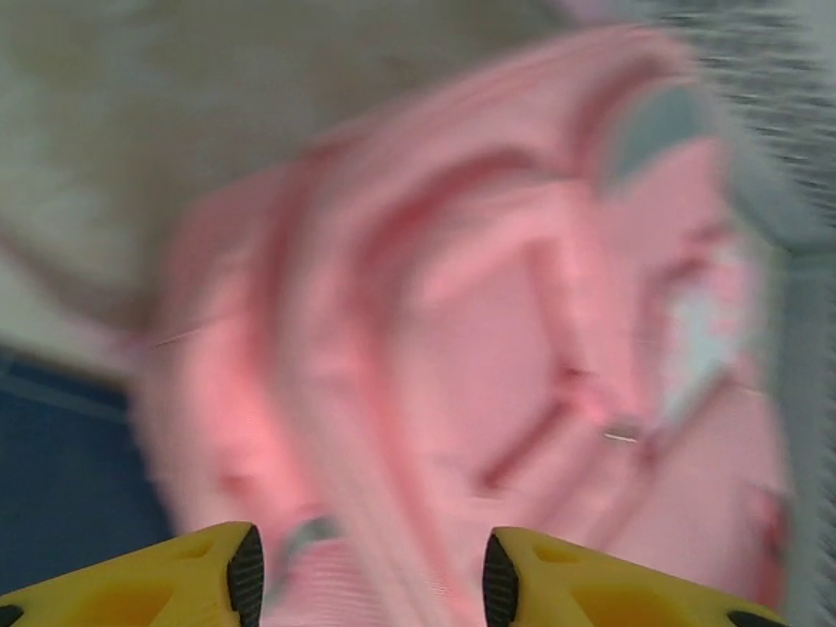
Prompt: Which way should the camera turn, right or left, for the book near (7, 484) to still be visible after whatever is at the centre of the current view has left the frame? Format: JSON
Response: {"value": "left"}

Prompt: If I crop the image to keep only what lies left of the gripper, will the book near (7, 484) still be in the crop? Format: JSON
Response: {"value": "yes"}

